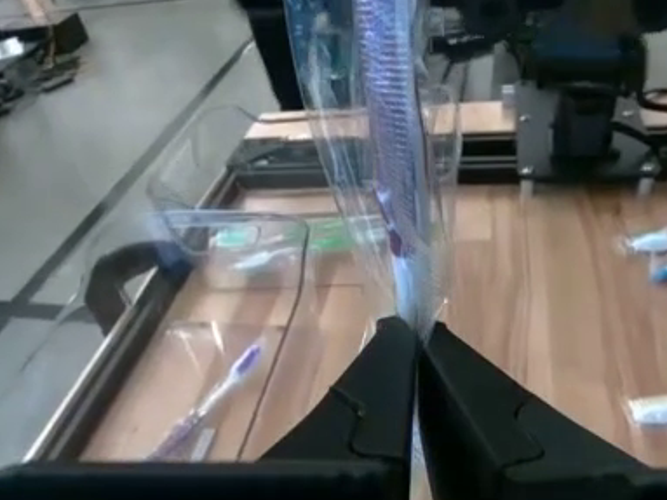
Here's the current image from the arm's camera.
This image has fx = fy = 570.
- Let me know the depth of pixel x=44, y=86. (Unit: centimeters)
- 377.2 centimeters
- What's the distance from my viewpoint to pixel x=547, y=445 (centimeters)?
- 6.0 centimeters
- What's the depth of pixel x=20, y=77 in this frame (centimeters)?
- 376.2 centimeters
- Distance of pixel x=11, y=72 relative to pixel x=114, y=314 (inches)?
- 154.7 inches
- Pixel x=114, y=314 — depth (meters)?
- 0.500 meters
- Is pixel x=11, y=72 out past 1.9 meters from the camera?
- yep
